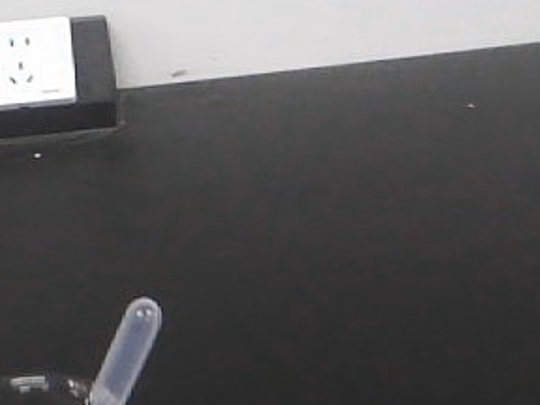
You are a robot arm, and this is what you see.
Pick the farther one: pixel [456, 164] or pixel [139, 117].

pixel [139, 117]

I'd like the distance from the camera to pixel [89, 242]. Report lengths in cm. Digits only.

58.1

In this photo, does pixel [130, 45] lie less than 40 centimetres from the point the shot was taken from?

No

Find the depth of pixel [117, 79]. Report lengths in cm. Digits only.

83.0

